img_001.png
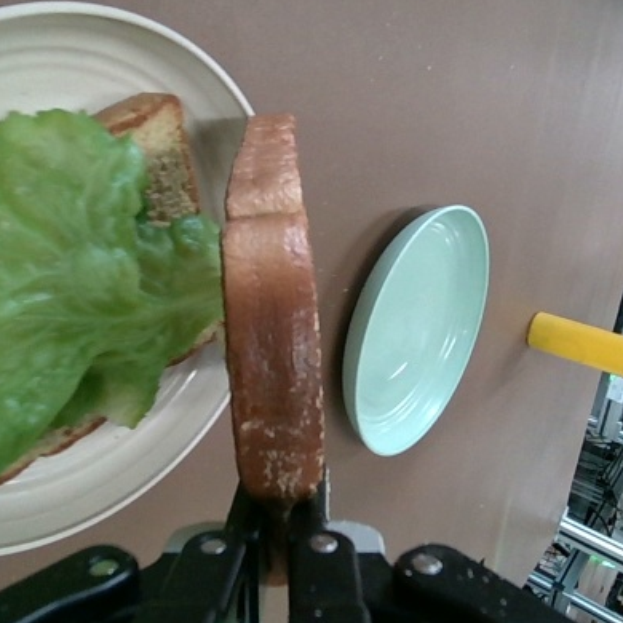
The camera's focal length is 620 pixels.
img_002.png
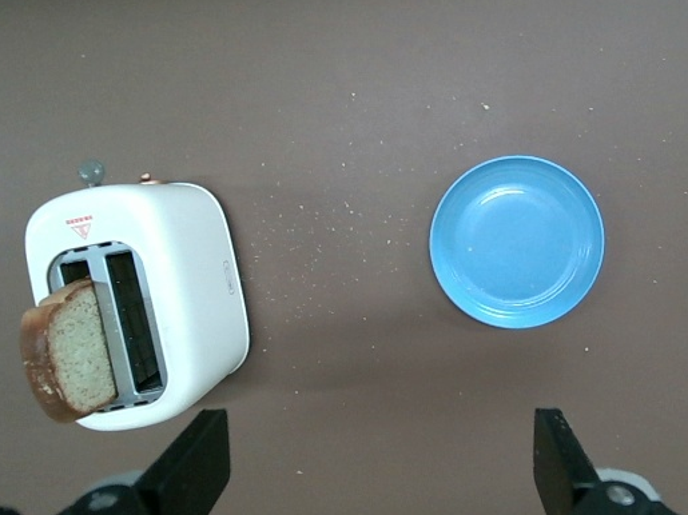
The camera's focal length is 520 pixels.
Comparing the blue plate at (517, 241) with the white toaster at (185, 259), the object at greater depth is the blue plate.
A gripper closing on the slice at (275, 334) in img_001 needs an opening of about 0.7 in.
